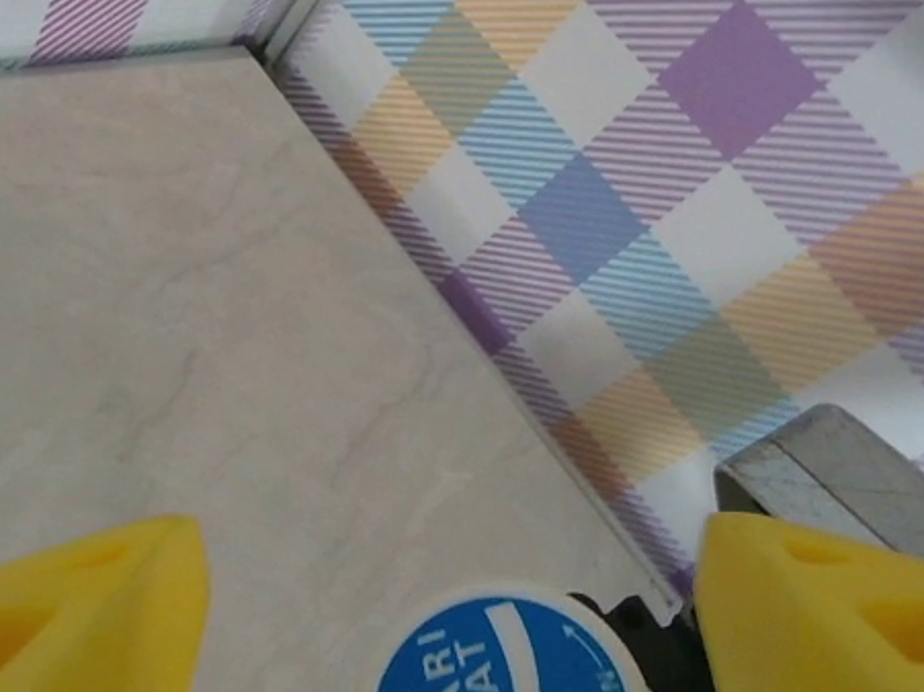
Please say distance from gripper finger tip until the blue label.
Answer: 6.1 cm.
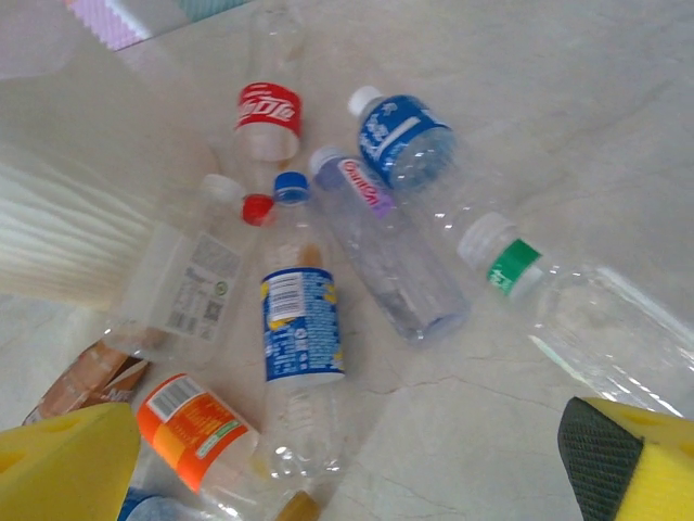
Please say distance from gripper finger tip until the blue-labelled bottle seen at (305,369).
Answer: 19.6 cm.
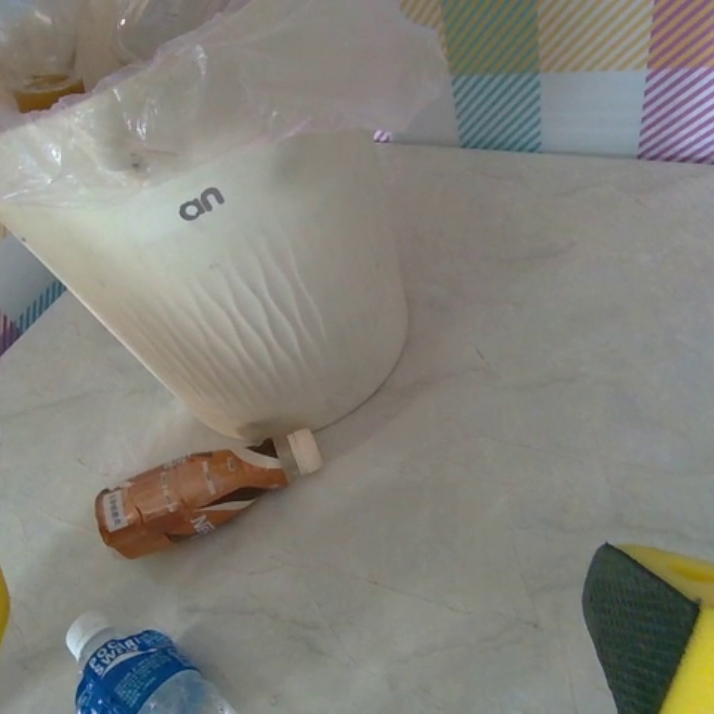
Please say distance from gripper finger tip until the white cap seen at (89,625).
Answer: 34.3 cm.
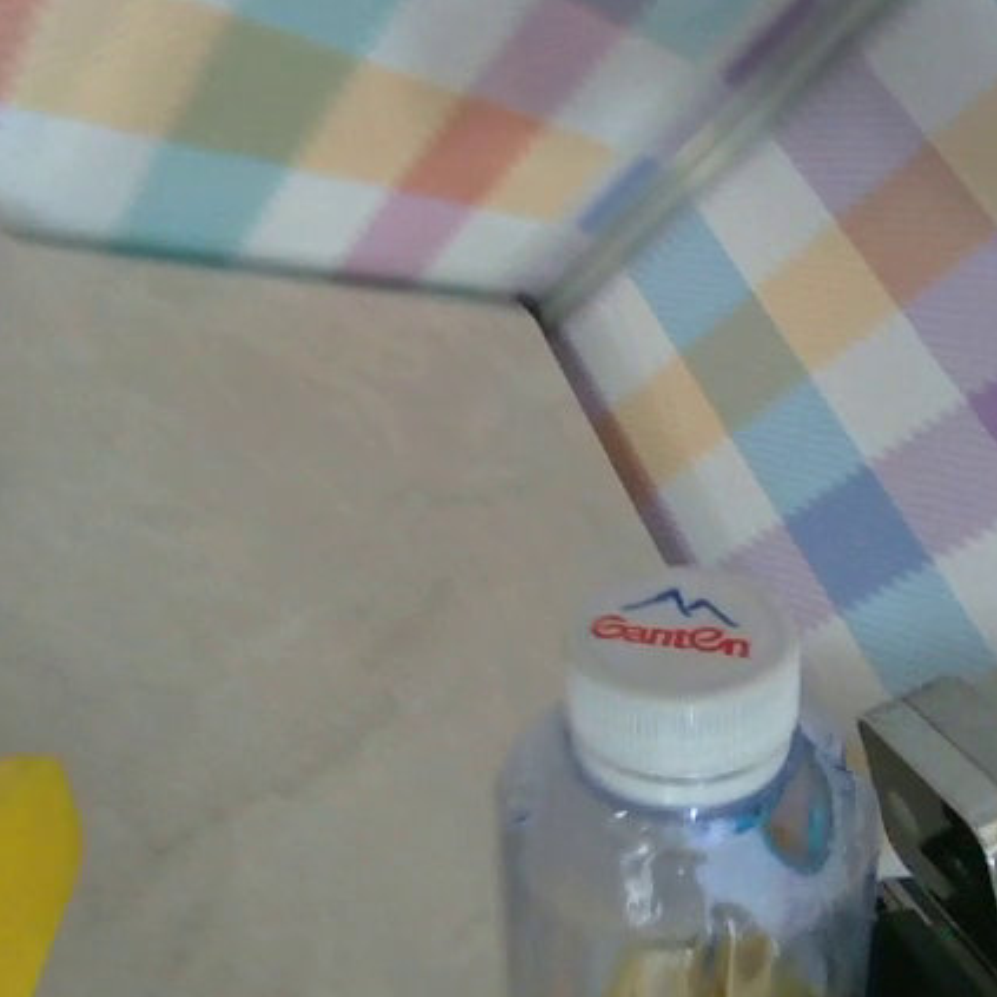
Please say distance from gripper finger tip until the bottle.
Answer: 5.9 cm.
